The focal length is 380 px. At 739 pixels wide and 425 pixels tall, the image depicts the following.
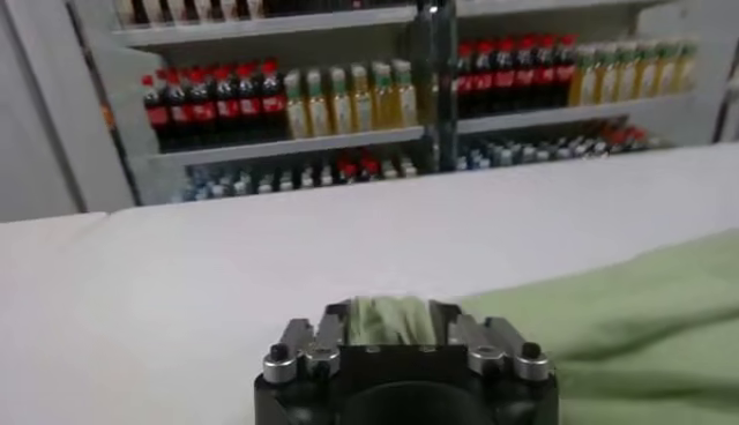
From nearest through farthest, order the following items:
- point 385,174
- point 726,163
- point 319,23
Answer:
point 726,163 → point 319,23 → point 385,174

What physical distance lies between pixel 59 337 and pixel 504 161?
4.262ft

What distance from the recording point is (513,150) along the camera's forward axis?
1405 mm

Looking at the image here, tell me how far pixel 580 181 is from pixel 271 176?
1120mm

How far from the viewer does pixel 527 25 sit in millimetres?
1481

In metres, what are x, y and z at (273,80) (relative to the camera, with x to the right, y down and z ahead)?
(-0.302, -0.433, 1.187)

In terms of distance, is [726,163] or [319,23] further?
[319,23]

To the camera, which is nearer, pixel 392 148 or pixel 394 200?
pixel 394 200

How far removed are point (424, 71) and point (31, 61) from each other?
5.566 ft

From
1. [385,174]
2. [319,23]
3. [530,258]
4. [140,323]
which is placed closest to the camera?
[140,323]

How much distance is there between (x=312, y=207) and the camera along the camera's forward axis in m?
0.514

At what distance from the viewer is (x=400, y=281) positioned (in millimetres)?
358

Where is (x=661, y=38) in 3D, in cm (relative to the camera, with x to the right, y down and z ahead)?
(100.8, -62.2, 130.5)

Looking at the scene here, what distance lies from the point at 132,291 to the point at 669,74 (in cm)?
167.0

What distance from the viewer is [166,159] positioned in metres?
1.208

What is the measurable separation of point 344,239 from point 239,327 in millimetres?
156

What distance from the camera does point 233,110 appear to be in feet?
3.919

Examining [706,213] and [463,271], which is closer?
[463,271]

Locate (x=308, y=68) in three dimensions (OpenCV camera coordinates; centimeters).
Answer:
(-23.1, -57.0, 144.5)

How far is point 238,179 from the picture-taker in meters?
1.372

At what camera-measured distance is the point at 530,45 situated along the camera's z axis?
1.239m

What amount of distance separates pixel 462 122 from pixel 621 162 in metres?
0.739

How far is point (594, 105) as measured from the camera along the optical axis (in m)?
1.310
